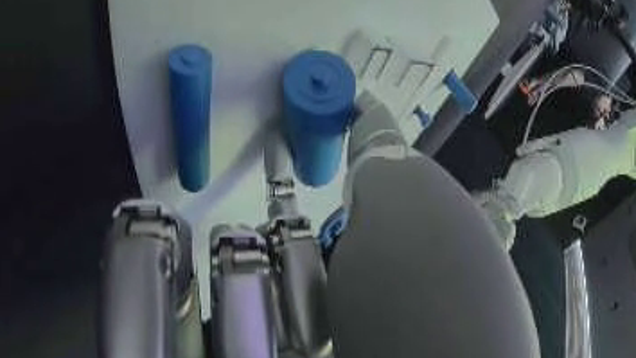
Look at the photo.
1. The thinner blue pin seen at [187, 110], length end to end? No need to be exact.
~2 inches
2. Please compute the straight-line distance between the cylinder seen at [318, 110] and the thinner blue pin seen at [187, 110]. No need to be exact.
~2 inches
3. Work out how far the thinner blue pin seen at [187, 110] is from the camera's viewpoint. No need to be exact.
~3 inches
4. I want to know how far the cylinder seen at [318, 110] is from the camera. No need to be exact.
~4 inches
